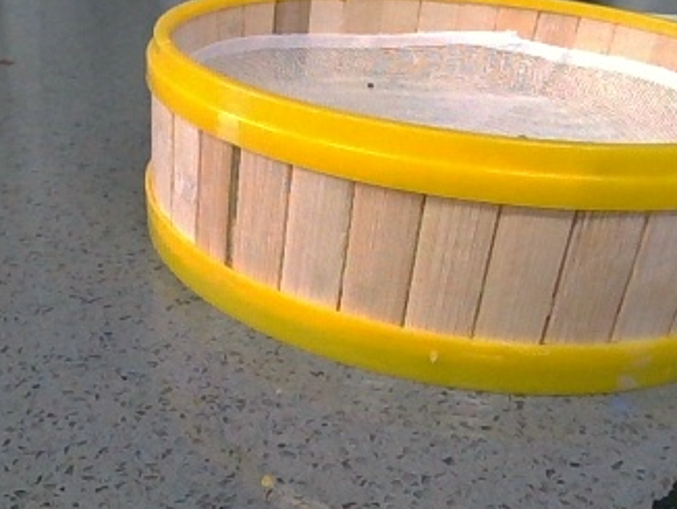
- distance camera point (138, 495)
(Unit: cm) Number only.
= 17.1
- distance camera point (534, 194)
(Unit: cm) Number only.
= 19.9
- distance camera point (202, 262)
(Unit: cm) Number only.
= 24.4
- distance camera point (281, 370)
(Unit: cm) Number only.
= 22.1
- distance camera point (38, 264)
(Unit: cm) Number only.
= 26.2
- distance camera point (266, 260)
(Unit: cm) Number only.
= 22.7
